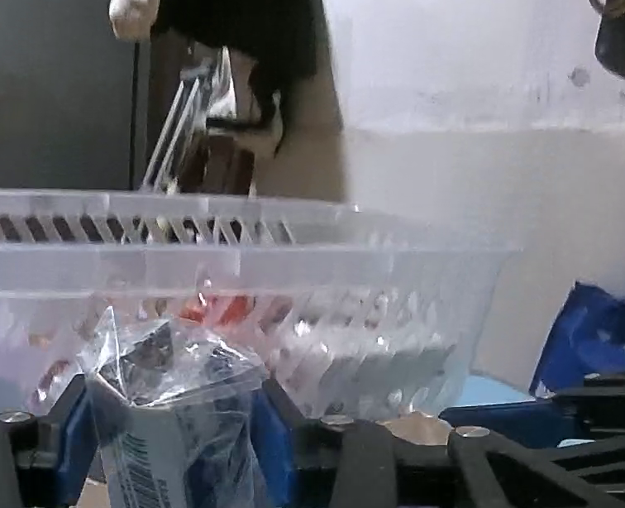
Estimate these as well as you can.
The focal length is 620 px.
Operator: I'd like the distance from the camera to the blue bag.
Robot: roughly 28.8 in
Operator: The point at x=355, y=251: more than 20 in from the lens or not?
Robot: no
